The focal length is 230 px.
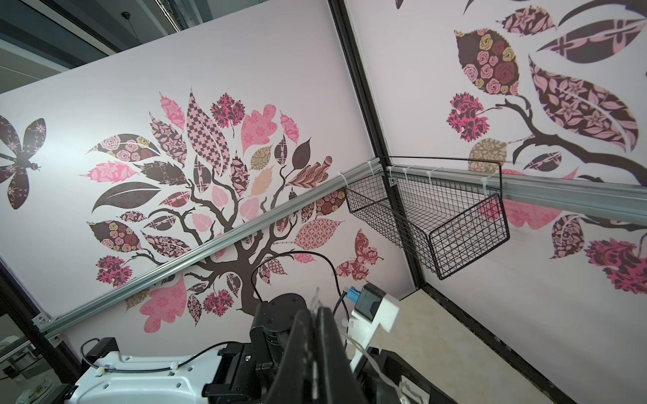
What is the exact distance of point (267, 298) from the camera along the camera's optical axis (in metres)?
0.731

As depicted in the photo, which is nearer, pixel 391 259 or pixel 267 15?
pixel 267 15

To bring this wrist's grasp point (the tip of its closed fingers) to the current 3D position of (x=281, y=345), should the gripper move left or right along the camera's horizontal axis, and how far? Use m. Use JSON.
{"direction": "left", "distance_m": 0.041}

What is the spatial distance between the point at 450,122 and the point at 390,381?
43.0cm

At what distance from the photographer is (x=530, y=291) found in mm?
448

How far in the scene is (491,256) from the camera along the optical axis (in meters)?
0.504

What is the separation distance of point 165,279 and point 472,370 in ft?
2.684

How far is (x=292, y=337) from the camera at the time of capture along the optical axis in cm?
7.7

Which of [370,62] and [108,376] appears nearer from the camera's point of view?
[108,376]

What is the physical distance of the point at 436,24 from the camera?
397mm

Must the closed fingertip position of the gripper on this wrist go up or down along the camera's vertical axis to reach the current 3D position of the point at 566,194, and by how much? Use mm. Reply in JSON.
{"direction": "up", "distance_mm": 51}

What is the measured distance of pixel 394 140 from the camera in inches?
25.65

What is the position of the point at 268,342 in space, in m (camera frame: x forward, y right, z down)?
(0.280, -0.058, 0.171)

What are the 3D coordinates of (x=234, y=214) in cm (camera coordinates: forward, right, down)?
(66.0, -23.6, 5.4)

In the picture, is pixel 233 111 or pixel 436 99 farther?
pixel 233 111

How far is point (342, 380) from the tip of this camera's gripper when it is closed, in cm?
3.5

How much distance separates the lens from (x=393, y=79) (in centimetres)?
55.4

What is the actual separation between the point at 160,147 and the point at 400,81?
2.028 ft

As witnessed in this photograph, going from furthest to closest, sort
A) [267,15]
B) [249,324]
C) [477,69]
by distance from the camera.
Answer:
1. [249,324]
2. [267,15]
3. [477,69]

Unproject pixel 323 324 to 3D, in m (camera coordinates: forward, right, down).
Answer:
(0.082, 0.003, 0.044)

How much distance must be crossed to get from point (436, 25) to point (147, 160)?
2.304ft

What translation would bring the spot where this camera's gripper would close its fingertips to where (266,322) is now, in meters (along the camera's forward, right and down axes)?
(0.186, -0.061, 0.097)

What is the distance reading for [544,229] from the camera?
14.88 inches

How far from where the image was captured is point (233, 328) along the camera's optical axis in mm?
723

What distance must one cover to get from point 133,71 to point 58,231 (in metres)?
0.419

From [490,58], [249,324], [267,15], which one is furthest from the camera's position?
[249,324]

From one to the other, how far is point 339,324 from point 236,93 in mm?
774
